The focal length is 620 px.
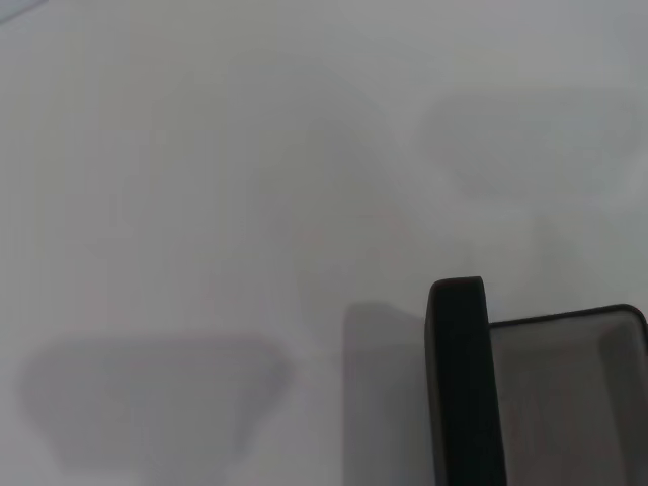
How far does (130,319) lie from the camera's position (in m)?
0.273

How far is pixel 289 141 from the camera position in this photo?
0.302m

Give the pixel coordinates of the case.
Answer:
(461,385)

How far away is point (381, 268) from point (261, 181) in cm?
7.1

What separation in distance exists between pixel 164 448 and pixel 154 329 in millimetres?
50

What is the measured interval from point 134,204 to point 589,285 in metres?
0.210

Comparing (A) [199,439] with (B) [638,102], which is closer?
(A) [199,439]

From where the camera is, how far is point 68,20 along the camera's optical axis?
33.3cm

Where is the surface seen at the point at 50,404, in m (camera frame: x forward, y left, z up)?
(0.262, 0.112, -0.067)

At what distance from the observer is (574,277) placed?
0.898 ft

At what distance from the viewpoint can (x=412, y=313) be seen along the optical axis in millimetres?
270

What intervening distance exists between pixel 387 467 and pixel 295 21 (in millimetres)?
226

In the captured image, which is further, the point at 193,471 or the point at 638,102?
the point at 638,102

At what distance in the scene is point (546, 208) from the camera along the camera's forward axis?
28.6 centimetres

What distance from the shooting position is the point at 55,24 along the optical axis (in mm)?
332

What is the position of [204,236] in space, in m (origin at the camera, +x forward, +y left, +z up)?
(0.286, 0.052, 0.004)

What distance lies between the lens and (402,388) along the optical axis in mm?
259
